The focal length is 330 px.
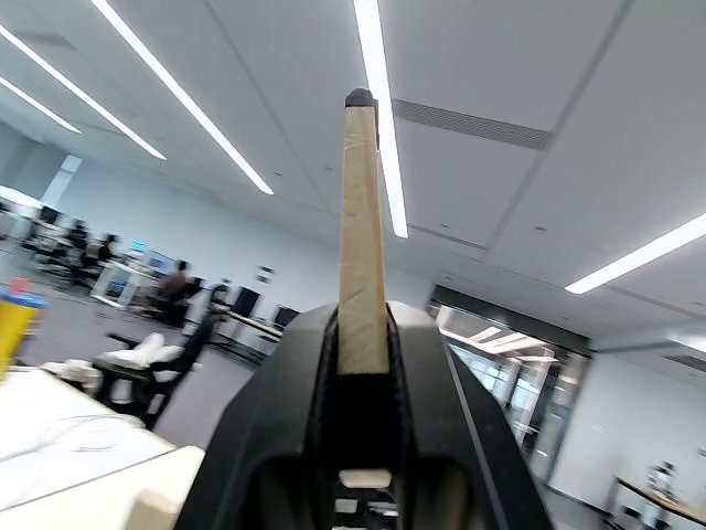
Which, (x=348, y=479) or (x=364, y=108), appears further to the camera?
(x=364, y=108)

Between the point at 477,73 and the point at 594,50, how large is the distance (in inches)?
21.18

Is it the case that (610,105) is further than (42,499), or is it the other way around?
(610,105)

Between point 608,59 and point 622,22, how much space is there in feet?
0.548

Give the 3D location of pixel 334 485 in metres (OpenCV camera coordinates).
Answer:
(-0.005, 0.040, 0.069)

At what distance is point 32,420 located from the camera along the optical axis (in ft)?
2.200

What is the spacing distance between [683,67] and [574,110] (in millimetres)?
469

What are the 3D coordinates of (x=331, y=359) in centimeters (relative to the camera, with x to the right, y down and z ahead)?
(-0.6, 1.5, 7.2)

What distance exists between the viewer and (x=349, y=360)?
3.03 inches

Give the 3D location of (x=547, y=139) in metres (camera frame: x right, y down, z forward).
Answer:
(1.138, -0.912, 2.038)

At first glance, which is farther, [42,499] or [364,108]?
[42,499]

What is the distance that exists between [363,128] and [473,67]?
2.121 metres

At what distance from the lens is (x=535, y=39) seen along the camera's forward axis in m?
1.550

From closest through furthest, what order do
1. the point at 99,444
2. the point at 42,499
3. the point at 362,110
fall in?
the point at 362,110, the point at 42,499, the point at 99,444

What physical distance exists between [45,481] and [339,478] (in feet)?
2.395

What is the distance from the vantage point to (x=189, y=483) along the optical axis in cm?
68.4

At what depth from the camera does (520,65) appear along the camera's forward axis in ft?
5.553

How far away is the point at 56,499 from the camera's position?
50.5 cm

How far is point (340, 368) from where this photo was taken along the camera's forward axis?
7.6 centimetres

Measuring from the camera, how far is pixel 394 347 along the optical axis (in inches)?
2.88

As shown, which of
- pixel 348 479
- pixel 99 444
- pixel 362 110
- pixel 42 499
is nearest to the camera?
pixel 348 479

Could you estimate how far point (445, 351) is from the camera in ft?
0.226

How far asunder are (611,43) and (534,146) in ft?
2.302
